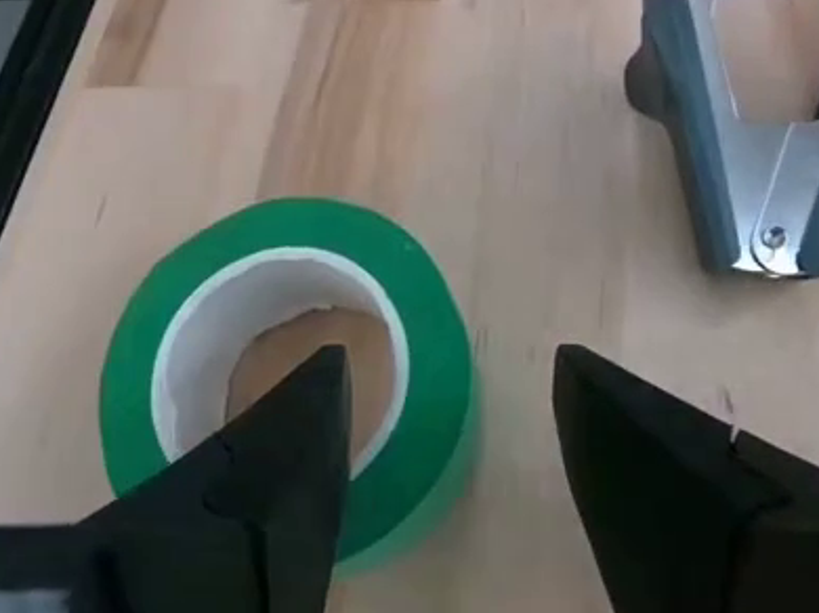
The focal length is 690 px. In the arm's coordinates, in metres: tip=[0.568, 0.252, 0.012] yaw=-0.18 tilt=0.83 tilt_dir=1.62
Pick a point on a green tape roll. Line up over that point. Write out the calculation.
Green tape roll: at (435, 381)
Where the gripper would land: (467, 386)
Offset right in the image ≈ -0.003 m
Offset up in the image ≈ -0.003 m
Image right, in the arm's axes = (cos(yaw), sin(yaw)) = (cos(-0.18), sin(-0.18)) = (0.984, -0.179)
Image up, in the arm's axes = (-sin(yaw), cos(yaw)) = (0.179, 0.984)
Move = offset right × image right + offset up × image up = -0.003 × (0.984, -0.179) + (-0.003) × (0.179, 0.984) = (-0.003, -0.002) m
Target = tip + move = (0.568, 0.252) + (-0.003, -0.002) = (0.565, 0.250) m
Distance to move = √((-0.003)² + (-0.002)²) = 0.004 m
Lined up before the move (within 0.02 m)? 0.004 < 0.02, so yes
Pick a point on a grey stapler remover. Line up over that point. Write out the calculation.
Grey stapler remover: at (778, 135)
Where the gripper would land: (467, 386)
Offset right in the image ≈ 0.054 m
Offset up in the image ≈ 0.039 m
Image right, in the arm's axes = (cos(yaw), sin(yaw)) = (cos(-0.18), sin(-0.18)) = (0.984, -0.179)
Image up, in the arm's axes = (-sin(yaw), cos(yaw)) = (0.179, 0.984)
Move = offset right × image right + offset up × image up = 0.054 × (0.984, -0.179) + 0.039 × (0.179, 0.984) = (0.060, 0.029) m
Target = tip + move = (0.568, 0.252) + (0.060, 0.029) = (0.628, 0.281) m
Distance to move = √(0.060² + 0.029²) = 0.067 m
Lined up before the move (within 0.02 m)? 0.067 ≥ 0.02, so no
